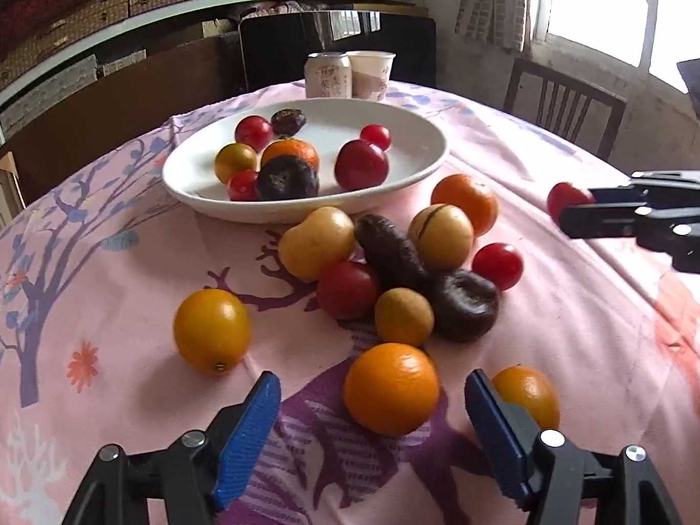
After rotating the image 180 degrees, would the small orange at [391, 384] be shown higher than the paper cup? yes
Suppose a radar at the camera lens pinged once. Would the echo off the paper cup arrive before the echo off the small orange at [391, 384]? no
Cutting a taut straight cable from the camera to each object, which object, the paper cup or the small orange at [391, 384], gets the shorter cable? the small orange
